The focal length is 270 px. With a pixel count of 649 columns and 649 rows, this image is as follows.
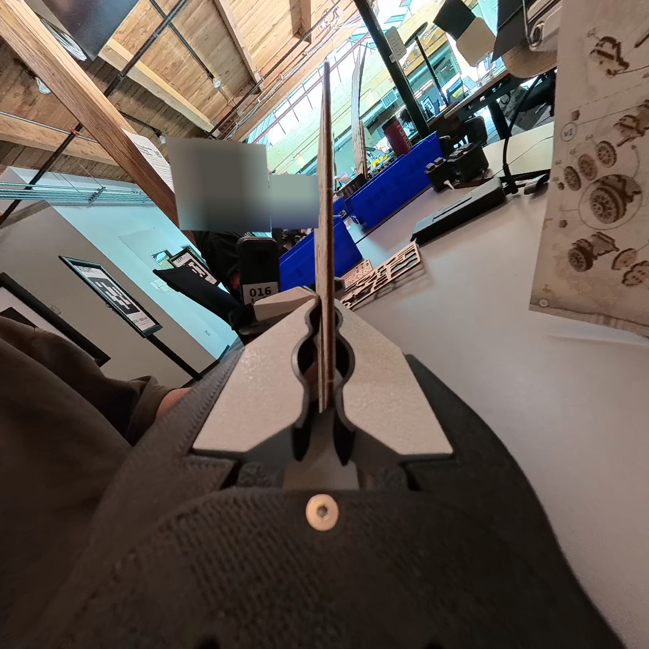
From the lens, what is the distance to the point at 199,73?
415.1 cm

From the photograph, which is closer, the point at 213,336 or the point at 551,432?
the point at 551,432

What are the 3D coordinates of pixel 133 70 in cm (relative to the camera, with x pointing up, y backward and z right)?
(277.1, -297.0, -208.9)

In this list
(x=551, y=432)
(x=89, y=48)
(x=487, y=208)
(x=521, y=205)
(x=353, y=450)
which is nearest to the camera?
(x=353, y=450)

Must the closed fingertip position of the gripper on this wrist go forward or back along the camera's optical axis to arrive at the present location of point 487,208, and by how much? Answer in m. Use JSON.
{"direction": "forward", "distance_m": 0.222}

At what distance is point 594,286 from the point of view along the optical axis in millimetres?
145

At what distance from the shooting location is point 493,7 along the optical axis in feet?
12.660

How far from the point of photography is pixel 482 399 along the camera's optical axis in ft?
0.546

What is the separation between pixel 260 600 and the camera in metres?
0.040

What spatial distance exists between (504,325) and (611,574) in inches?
5.58

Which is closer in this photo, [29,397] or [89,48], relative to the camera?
[29,397]

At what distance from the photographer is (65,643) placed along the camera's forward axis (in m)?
0.037

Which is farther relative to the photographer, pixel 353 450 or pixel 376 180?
pixel 376 180

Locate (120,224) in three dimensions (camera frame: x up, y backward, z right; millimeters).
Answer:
(1576, -4310, -3234)

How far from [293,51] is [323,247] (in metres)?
6.987

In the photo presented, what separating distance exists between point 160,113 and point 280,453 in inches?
234.71

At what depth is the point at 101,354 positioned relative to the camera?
0.777 meters

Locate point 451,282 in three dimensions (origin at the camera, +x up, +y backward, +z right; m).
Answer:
(0.045, -0.294, 0.137)

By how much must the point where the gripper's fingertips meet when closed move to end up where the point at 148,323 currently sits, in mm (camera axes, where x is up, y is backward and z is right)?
(-13, -827, -632)

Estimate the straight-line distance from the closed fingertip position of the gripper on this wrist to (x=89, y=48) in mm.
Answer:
2643

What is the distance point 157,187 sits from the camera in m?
1.742

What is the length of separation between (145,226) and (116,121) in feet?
12.493

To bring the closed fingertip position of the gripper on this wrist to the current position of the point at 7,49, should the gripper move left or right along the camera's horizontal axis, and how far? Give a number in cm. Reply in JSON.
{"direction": "left", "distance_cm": 268.7}

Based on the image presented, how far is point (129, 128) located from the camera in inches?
66.63

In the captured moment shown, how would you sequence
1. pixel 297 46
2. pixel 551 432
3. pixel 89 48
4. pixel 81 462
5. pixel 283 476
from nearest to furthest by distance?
pixel 551 432, pixel 283 476, pixel 81 462, pixel 89 48, pixel 297 46

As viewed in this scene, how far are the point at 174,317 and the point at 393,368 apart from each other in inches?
179.53

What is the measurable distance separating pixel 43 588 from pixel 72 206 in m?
5.106
